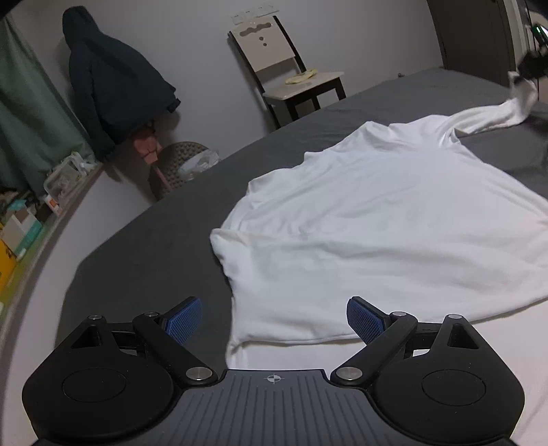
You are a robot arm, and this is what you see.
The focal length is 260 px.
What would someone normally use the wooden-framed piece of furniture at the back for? Sitting on
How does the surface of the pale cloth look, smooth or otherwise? Wrinkled and creased
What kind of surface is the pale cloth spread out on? It is spread out on a flat, dark grey surface.
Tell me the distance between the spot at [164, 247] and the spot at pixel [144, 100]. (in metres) Approximately 1.015 m.
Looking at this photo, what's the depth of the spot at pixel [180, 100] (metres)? Approximately 1.437 m.
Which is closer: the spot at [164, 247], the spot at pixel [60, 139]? The spot at [164, 247].
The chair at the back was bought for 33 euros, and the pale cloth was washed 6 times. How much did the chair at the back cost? 33 euros
